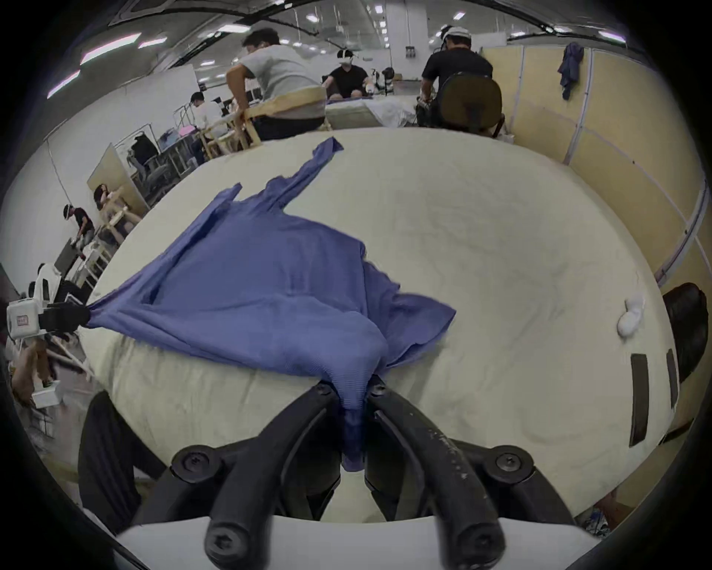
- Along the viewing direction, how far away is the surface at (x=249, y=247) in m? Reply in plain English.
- Roughly 0.289 metres.
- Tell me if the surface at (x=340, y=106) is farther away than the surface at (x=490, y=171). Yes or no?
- Yes.
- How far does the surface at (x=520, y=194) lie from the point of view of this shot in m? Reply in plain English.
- That's 0.353 metres.
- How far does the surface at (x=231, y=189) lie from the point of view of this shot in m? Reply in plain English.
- 0.475 metres or so.
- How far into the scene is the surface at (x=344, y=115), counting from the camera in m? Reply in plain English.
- It's about 1.404 metres away.
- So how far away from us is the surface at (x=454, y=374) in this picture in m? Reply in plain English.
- Close to 0.180 metres.
